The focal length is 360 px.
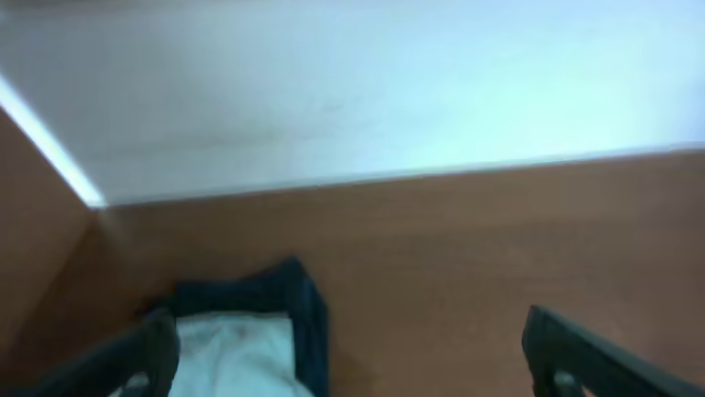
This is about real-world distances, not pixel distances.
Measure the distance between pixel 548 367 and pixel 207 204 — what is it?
696 mm

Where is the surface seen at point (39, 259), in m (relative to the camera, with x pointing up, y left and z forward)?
(-0.101, 0.524, 0.589)

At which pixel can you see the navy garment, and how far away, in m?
(275,292), 0.506 m

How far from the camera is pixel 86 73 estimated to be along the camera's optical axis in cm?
55.0

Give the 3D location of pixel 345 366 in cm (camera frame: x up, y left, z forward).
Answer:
(-21.7, 1.1, 46.1)

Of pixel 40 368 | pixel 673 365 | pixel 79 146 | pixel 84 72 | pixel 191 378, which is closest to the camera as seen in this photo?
pixel 191 378

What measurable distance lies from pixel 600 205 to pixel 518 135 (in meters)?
0.187

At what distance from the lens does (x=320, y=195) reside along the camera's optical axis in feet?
2.254

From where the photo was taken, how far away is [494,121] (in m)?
0.656

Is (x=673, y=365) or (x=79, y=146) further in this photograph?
(x=79, y=146)

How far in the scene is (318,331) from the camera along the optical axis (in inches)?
18.52

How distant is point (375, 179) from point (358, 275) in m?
0.221

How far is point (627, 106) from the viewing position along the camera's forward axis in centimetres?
64.7

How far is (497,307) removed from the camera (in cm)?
50.0

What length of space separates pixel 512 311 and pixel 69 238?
0.765m

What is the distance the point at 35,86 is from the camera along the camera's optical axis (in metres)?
0.561

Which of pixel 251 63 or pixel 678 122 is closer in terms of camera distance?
pixel 251 63

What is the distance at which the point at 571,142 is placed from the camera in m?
0.699
